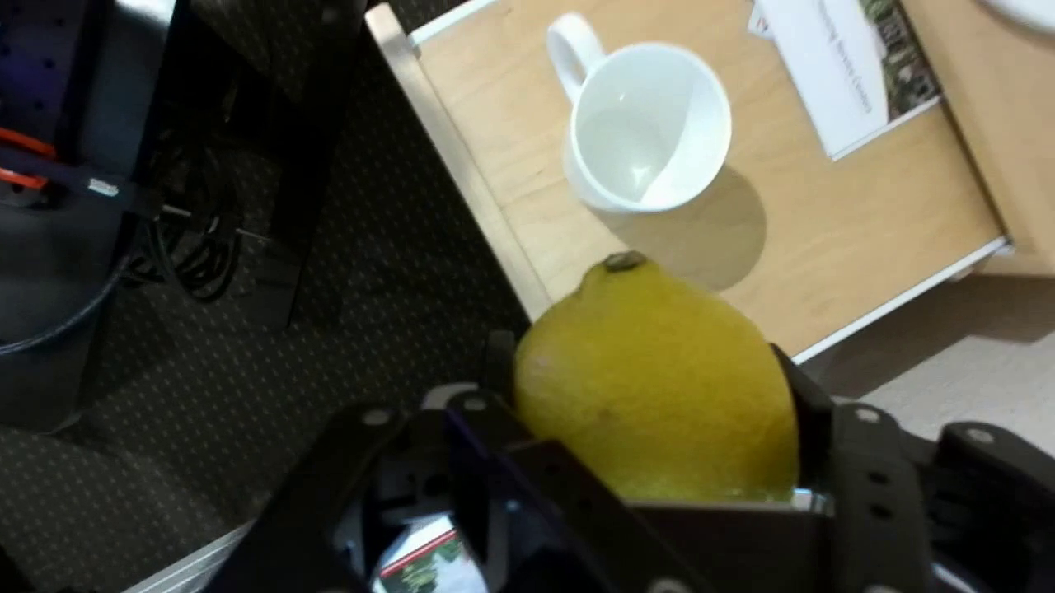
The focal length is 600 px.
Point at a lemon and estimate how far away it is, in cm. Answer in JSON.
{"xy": [658, 361], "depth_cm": 12.8}
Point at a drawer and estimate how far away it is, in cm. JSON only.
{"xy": [886, 235], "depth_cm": 45.2}
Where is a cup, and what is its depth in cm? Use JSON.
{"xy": [649, 124], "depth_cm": 42.4}
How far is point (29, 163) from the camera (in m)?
0.340
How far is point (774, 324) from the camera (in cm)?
45.4
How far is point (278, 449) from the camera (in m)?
1.156
